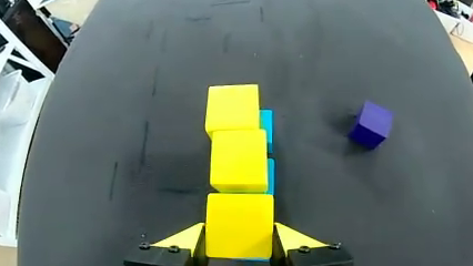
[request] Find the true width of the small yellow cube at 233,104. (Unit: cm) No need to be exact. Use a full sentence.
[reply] The small yellow cube at 233,104 is roughly 3 cm across.
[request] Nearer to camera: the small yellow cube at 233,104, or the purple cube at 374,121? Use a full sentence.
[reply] Looking at the small yellow cube at 233,104 and the purple cube at 374,121, what sits nearer the lens is the small yellow cube.
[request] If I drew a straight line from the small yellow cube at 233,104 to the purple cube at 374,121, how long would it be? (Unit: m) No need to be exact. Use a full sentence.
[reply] The real-world distance between the small yellow cube at 233,104 and the purple cube at 374,121 is approximately 0.13 m.
